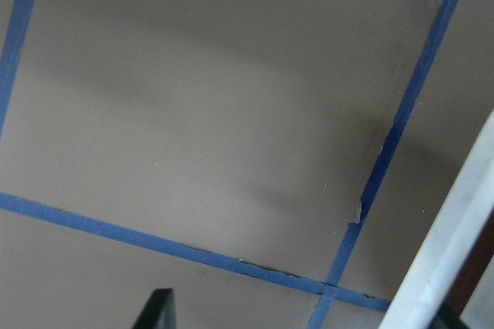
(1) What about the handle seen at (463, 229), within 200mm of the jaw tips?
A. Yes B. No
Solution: A
